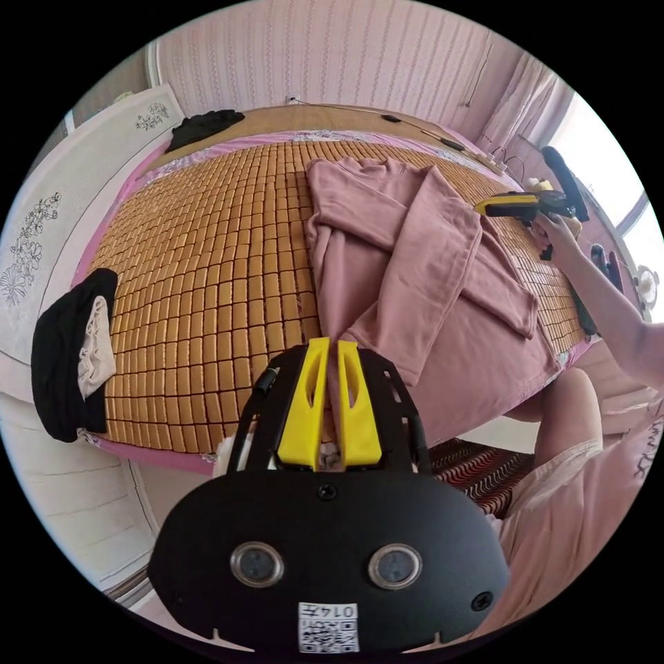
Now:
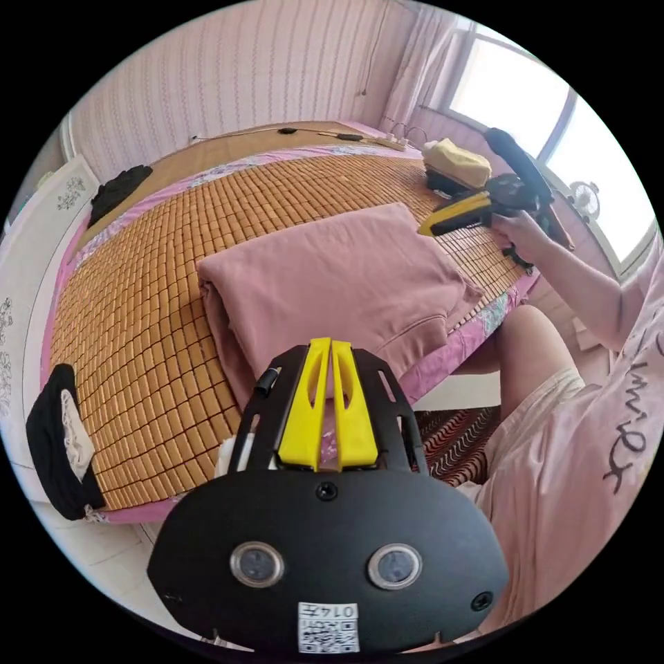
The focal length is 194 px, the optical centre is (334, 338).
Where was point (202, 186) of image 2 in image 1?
[306, 143]
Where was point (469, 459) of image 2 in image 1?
[497, 494]
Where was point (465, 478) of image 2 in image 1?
[490, 510]
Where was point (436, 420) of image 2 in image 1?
[468, 450]
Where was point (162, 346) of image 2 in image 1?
[242, 285]
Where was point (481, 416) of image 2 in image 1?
[514, 459]
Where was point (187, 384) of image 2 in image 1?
[267, 338]
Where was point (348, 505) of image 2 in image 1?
on the gripper
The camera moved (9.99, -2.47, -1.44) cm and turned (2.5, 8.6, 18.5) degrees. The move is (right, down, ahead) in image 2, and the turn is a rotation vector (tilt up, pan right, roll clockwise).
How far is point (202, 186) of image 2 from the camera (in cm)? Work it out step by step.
Same point in image 1: (306, 143)
Lens distortion: too large to triangulate
Depth by eye ~ 42.5 cm
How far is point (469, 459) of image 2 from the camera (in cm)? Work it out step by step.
Same point in image 1: (497, 494)
Lens distortion: too large to triangulate
Depth by eye ~ 24.7 cm
